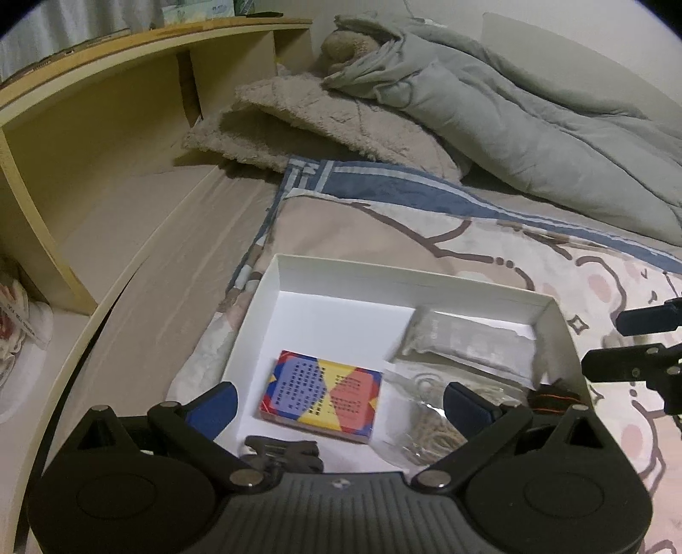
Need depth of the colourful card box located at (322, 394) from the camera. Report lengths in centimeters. 24.9 centimeters, roughly.
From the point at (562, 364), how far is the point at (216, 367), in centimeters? Roughly 34.4 centimeters in a straight line.
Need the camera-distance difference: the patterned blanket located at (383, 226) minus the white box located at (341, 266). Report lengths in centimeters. Around 9.9 centimeters deeper.
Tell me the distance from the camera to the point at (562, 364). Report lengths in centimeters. I'd estimate 27.8 centimeters.
